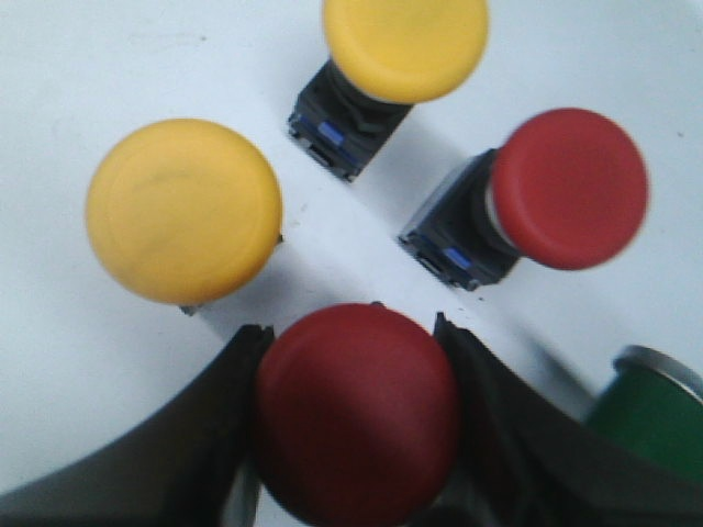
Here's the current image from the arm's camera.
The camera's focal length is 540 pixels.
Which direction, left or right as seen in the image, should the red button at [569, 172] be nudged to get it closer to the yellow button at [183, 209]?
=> Left.
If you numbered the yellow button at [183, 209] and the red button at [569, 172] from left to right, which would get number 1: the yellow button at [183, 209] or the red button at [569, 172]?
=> The yellow button.
